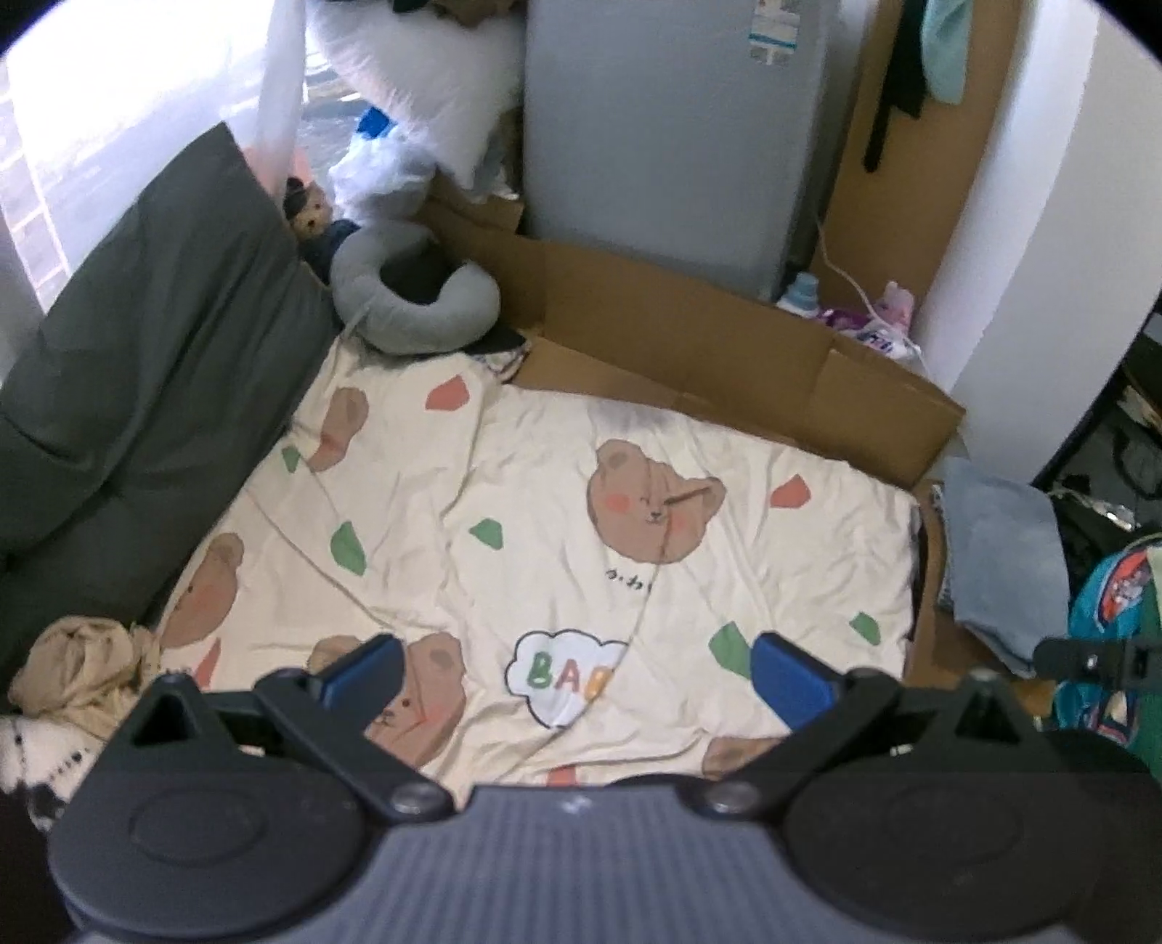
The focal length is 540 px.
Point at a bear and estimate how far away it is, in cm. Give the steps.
Location: (647, 513)
Opposite edges: (588, 483), (705, 532)
Size in the image = sqrt((705 - 588)^2 + (532 - 483)^2) = 127 px
True size ≈ 16.5 cm
Depth = focal length * true size / size in the image = 540 * 16.5 / 127 = 70.2 cm
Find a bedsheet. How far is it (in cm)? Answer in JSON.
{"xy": [579, 568], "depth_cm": 63.5}
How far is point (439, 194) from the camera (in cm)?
74.2
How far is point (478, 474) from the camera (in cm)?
70.1
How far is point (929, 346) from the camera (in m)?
0.725
